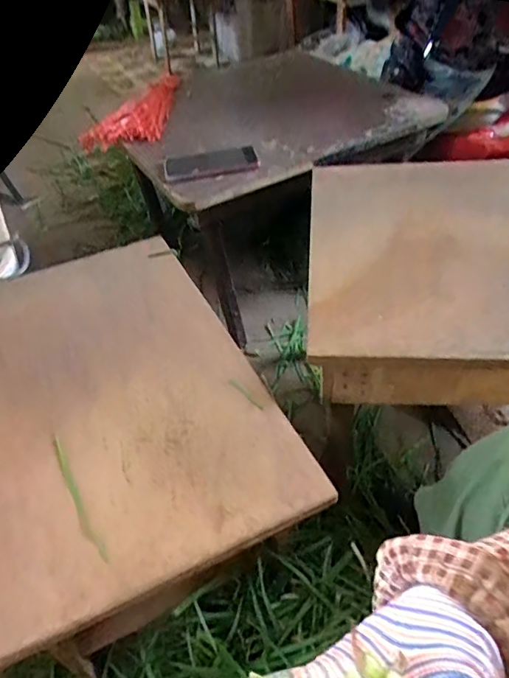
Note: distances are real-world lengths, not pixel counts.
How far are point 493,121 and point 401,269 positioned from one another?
0.81m

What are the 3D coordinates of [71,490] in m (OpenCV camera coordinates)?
(-0.183, 0.152, 0.508)

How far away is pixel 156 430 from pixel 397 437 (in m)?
0.55

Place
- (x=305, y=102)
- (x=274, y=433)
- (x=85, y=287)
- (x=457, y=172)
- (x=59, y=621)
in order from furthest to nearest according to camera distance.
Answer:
1. (x=305, y=102)
2. (x=457, y=172)
3. (x=85, y=287)
4. (x=274, y=433)
5. (x=59, y=621)

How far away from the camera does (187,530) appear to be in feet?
1.53

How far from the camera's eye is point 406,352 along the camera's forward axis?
555 mm

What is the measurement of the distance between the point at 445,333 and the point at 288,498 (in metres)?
0.26

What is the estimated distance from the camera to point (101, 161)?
192.5 cm

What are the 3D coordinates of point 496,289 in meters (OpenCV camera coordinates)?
(0.295, -0.061, 0.615)

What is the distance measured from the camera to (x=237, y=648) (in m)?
0.59

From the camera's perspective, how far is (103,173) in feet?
6.15

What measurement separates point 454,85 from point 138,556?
1101 mm

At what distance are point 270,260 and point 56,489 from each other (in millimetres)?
911

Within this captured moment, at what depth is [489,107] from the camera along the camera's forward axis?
1.16 meters

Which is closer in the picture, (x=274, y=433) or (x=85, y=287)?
(x=274, y=433)

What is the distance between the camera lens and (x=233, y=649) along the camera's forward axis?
59.0 centimetres

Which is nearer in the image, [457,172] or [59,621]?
[59,621]

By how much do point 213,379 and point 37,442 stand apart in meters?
0.21

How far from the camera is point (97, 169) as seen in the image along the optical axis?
190.4 centimetres

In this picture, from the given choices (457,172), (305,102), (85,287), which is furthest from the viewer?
(305,102)

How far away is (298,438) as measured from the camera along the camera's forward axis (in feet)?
1.77

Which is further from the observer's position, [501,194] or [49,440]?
[501,194]

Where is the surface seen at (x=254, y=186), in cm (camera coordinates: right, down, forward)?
(-0.1, -25.8, 85.1)
